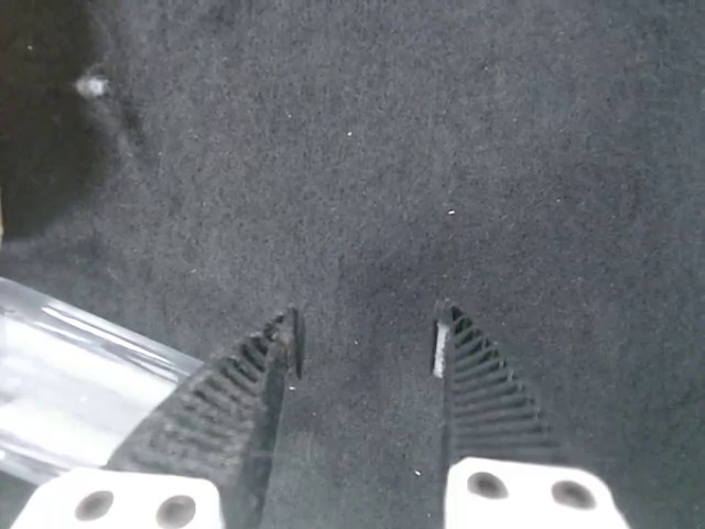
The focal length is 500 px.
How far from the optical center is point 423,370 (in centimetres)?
15.8

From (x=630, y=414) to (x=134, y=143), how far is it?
17.3 cm

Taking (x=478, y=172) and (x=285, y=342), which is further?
(x=478, y=172)

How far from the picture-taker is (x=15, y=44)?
0.14 m

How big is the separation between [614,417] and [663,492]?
31mm

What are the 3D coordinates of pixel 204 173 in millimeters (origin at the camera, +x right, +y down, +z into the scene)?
(-42, -25, 147)

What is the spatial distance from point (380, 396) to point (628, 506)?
8.7cm

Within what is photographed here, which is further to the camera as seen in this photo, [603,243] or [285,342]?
[603,243]

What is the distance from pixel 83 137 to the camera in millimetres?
146

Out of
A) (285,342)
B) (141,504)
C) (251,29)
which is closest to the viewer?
(141,504)

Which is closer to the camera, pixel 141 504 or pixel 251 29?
pixel 141 504

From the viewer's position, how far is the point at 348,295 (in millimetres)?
154

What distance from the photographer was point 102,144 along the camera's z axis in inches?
5.75

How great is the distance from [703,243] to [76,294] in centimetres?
19.4

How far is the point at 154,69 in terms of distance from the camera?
144 millimetres

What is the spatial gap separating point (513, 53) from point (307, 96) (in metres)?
0.06

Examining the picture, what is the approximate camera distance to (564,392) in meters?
0.16

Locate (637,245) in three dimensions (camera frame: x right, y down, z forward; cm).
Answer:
(8.9, -0.4, 15.3)

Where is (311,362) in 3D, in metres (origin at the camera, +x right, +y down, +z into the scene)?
(-0.011, 0.033, 0.157)

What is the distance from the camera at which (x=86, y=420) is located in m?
0.16

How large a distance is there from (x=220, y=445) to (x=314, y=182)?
8.4 cm

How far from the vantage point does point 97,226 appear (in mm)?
151

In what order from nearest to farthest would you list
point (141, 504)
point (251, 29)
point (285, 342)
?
point (141, 504) → point (285, 342) → point (251, 29)
